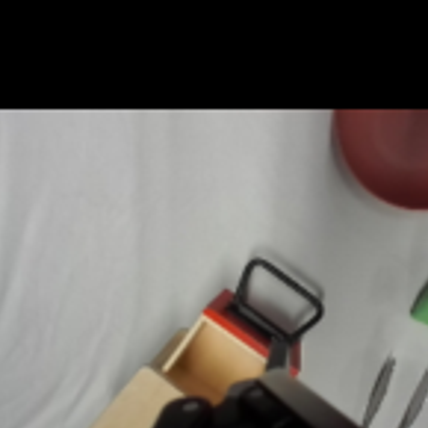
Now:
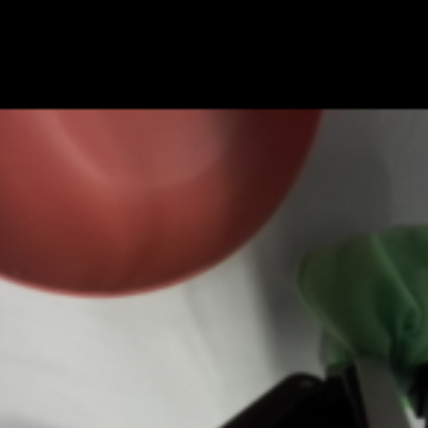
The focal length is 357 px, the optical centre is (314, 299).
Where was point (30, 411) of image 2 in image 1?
[280, 247]
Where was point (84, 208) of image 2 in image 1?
[370, 167]
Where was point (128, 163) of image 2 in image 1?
[389, 155]
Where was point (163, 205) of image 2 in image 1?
[397, 177]
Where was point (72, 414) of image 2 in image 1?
[299, 255]
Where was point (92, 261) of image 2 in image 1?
[379, 190]
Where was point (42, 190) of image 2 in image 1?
[360, 154]
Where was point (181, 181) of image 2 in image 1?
[407, 170]
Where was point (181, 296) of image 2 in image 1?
[379, 218]
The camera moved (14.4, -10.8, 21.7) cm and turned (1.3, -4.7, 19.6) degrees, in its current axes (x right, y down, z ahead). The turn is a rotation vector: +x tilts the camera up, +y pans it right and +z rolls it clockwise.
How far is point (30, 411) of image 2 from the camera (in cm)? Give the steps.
Match in image 1: (280, 247)
Lens distortion: small
With the camera's turn undone = (280, 247) rotated by (-1.3, 4.7, -19.6) degrees = (295, 265)
Disparity in x = 295 − 30 = 265 px
Pixels from centre = 295 − 314 = -19 px
Depth = (focal length × move right − pixels from centre × move ahead) / disparity = (357 × 14.4 − (-19) × 21.7) / 265 = (5140.8 − (-412.3)) / 265 = 5553.1 / 265 = 21.0 cm
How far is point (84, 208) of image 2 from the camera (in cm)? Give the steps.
Match in image 1: (370, 167)
Lens distortion: small
With the camera's turn undone = (370, 167) rotated by (-1.3, 4.7, -19.6) degrees = (353, 159)
Disparity in x = 353 − 84 = 269 px
Pixels from centre = 353 − 314 = 39 px
Depth = (focal length × move right − pixels from centre × move ahead) / disparity = (357 × 14.4 − 39 × 21.7) / 269 = (5140.8 − 846.3) / 269 = 4294.5 / 269 = 16.0 cm
